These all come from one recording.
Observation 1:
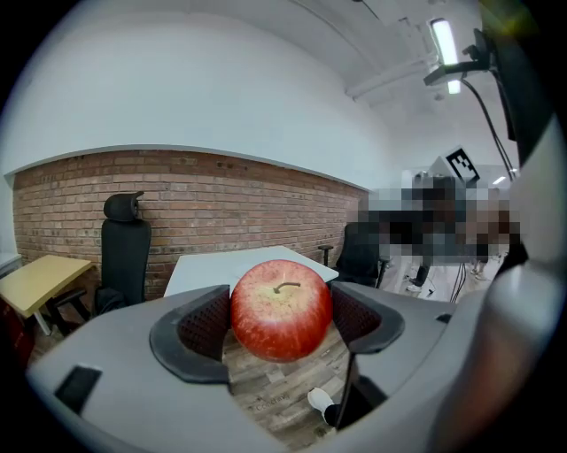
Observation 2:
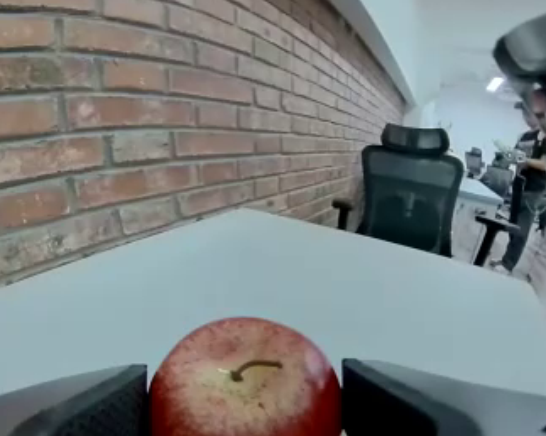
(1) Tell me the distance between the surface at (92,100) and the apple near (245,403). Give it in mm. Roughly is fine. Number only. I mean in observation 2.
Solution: 406
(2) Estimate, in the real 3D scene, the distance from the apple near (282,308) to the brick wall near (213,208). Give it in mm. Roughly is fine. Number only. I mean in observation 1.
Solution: 897
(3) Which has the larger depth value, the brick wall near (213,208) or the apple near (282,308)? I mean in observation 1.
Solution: brick wall
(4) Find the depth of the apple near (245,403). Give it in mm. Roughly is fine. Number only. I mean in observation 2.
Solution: 59
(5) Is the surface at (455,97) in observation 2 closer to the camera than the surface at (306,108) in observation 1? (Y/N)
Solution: N
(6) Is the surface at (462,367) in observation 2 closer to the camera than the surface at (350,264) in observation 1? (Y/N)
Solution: Y
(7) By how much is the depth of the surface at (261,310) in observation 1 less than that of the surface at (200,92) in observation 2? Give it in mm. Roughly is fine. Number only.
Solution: 390
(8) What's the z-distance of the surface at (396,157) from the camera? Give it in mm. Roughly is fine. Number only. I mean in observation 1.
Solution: 2323
